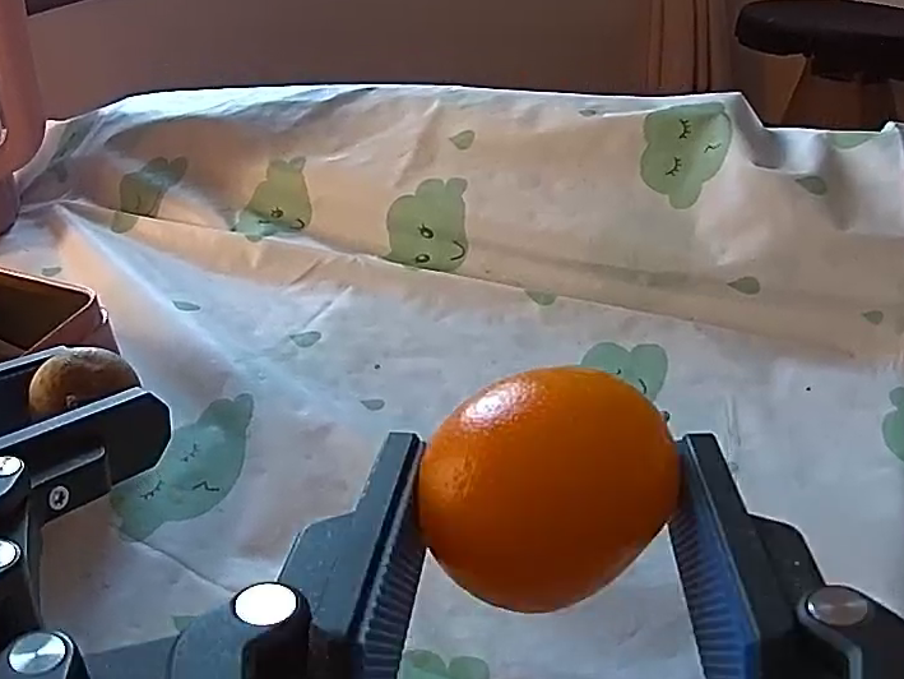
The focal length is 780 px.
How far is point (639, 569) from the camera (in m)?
0.202
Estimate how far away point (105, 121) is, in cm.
46.5
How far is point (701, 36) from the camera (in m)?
2.259
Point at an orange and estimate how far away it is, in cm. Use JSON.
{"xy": [545, 486], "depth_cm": 10.0}
